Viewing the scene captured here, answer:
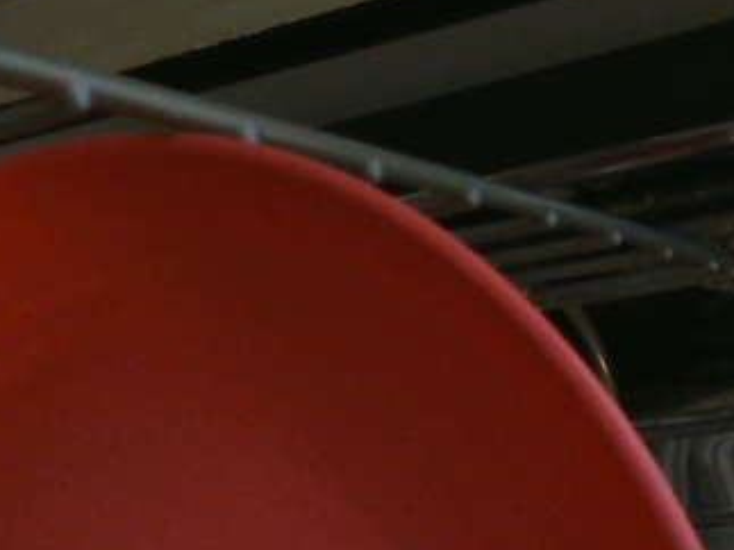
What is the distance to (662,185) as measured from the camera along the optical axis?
14.89 inches

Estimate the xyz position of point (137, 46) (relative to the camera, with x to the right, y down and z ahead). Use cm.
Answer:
(-6.3, -6.3, 38.0)

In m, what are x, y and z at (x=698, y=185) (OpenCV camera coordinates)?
(0.091, -0.025, 0.375)

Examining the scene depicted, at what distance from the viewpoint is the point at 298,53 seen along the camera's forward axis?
427mm

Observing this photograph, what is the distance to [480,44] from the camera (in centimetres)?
40.3

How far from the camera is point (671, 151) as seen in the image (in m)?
0.363

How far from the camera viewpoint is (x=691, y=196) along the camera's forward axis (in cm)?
38.0

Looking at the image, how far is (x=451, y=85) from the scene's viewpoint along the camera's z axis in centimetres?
41.1

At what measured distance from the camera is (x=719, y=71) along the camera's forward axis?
35.6 cm

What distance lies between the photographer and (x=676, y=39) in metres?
0.364

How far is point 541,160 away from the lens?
0.379 metres
